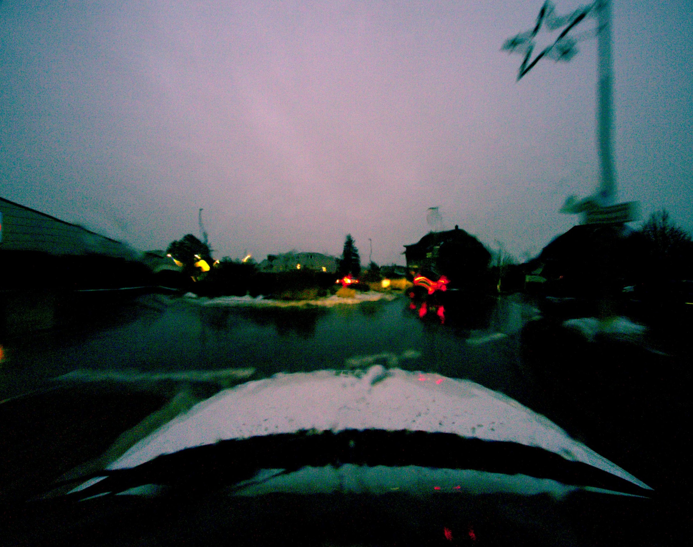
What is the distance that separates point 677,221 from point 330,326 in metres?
6.70

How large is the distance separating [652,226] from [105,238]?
3736 cm

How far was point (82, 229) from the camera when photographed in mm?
24946

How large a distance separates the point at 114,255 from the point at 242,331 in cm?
3032

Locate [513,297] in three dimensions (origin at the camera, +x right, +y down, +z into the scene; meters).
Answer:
(11.22, 1.77, 17.98)

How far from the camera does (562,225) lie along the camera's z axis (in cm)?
454

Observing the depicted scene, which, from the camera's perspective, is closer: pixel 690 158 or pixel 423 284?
pixel 690 158

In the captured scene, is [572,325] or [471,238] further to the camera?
[471,238]

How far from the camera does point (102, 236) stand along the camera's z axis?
86.1 ft

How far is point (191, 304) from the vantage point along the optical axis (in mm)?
11527

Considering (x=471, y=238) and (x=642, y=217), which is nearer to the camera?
(x=642, y=217)

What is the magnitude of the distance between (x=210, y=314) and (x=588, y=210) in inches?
597

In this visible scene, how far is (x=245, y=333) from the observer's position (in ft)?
20.3

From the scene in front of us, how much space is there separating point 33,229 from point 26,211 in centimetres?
145

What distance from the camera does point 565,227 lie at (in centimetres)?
469

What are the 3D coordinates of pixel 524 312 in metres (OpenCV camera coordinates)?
(12.17, 2.79, 18.23)

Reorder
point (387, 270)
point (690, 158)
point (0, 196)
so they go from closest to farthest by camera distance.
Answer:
point (690, 158)
point (0, 196)
point (387, 270)

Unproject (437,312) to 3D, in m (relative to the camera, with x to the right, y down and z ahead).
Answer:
(5.78, 2.69, 17.41)

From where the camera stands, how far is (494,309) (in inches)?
951

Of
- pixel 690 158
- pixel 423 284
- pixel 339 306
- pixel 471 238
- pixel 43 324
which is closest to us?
pixel 43 324

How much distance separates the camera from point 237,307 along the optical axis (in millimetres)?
11002

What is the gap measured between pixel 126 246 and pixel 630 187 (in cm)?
3731

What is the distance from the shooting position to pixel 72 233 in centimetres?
2435
